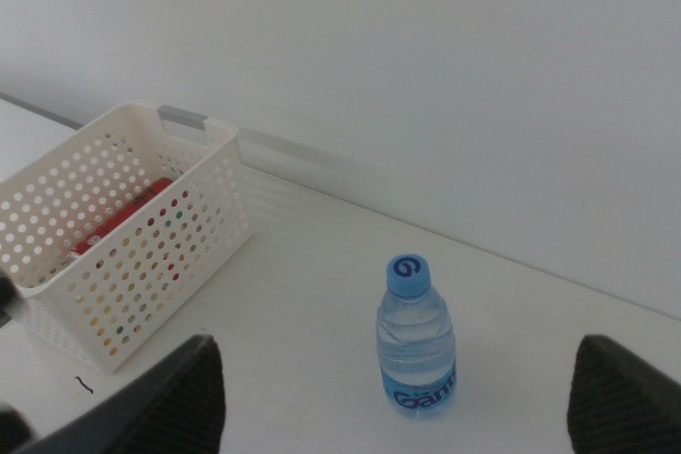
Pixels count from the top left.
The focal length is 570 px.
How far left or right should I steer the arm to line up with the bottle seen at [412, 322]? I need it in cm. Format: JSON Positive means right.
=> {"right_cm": 2.8}
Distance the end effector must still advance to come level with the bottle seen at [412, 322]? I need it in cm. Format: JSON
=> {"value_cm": 26.7}
